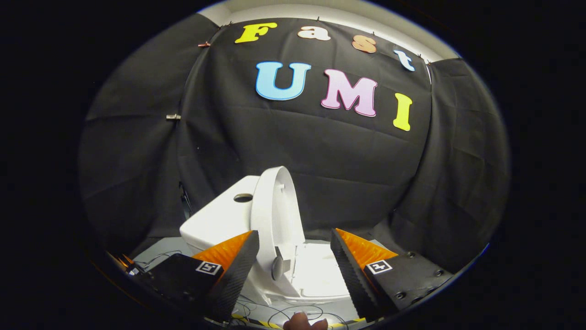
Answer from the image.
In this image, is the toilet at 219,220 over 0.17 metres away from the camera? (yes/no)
Yes
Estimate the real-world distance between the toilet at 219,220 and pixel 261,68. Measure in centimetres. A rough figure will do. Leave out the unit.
91
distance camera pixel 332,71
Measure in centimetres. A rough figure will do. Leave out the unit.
68
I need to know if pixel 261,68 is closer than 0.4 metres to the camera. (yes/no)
No
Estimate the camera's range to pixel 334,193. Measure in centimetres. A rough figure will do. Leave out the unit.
91
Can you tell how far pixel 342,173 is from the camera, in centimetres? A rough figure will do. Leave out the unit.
86
